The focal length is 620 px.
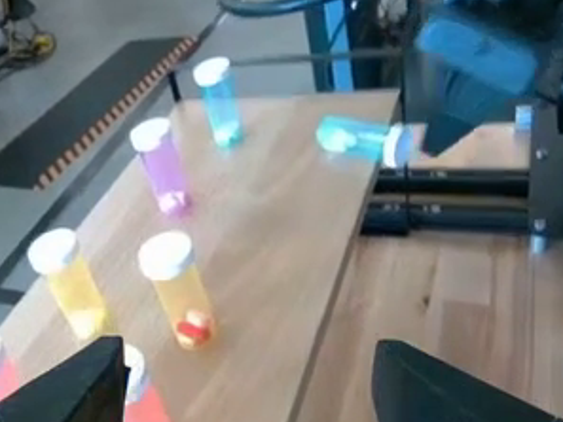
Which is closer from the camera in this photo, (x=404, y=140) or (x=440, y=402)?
(x=440, y=402)

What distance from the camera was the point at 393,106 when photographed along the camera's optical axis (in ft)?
1.585

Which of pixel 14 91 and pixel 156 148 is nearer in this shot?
pixel 156 148

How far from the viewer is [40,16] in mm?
4481

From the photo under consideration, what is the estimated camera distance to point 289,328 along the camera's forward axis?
1.044 ft

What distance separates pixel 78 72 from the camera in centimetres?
349.2

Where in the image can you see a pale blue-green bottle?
(217,101)

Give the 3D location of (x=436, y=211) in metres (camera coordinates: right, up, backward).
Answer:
(0.139, -0.001, -0.582)

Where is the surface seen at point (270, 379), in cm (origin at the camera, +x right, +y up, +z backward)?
(-0.6, -8.2, -29.3)

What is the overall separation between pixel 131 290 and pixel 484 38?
0.763ft

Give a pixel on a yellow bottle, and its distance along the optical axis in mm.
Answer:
(61, 281), 314 mm

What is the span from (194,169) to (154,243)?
176 mm

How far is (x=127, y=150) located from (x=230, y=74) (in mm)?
2277

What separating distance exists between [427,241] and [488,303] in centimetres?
9.1

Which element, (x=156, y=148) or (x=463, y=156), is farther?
(x=463, y=156)

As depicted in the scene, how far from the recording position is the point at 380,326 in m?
0.504

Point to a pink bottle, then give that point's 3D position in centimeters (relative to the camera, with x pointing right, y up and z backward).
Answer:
[162,167], at (-8.0, 2.9, -40.6)

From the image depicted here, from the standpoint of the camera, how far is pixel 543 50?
24.8 centimetres

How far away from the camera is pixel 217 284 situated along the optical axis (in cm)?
35.6

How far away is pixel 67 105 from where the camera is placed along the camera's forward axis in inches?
124.71
